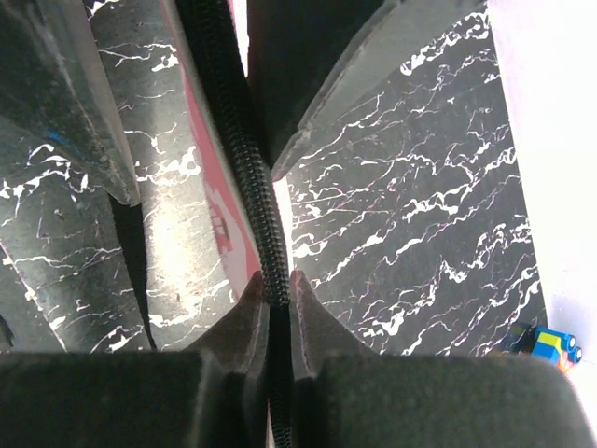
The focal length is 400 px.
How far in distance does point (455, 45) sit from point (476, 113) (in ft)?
0.35

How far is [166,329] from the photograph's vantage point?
15.41 inches

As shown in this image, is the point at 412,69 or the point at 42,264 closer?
the point at 42,264

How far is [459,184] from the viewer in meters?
0.61

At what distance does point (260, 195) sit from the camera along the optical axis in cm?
10.7

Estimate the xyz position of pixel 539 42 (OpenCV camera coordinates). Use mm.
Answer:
(353, -265, 594)

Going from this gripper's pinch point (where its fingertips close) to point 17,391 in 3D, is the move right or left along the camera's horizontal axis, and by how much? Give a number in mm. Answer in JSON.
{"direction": "left", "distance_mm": 17}

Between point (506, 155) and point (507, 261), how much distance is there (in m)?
0.18

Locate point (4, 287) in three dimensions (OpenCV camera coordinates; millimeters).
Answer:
(-242, 52, 322)

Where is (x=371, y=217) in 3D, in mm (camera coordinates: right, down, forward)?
(94, -8, 524)

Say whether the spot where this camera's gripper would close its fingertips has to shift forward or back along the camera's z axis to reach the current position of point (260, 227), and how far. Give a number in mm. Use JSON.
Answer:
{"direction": "back", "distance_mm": 41}

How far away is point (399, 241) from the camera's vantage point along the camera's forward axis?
55.3 centimetres

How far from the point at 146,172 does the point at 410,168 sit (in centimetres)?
34.8

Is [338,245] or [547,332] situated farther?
[547,332]

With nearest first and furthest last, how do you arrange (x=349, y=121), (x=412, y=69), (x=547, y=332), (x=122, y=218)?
(x=122, y=218)
(x=349, y=121)
(x=412, y=69)
(x=547, y=332)

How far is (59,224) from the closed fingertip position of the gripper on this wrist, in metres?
0.28

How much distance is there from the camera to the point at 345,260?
0.50 m

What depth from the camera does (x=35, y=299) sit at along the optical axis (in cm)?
33.1

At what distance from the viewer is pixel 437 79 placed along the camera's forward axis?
574 mm

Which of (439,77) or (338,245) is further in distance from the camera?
(439,77)

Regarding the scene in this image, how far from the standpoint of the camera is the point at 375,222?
0.53m

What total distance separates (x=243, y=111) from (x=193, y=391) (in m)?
0.09

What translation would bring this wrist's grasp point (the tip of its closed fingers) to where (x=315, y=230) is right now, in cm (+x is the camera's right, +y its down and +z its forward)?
(2.5, -1.4, 33.0)

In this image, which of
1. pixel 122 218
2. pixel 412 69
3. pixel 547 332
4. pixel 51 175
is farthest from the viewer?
pixel 547 332

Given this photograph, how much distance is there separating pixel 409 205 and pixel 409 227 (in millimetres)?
30

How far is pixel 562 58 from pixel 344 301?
0.47 meters

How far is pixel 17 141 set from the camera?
0.32 m
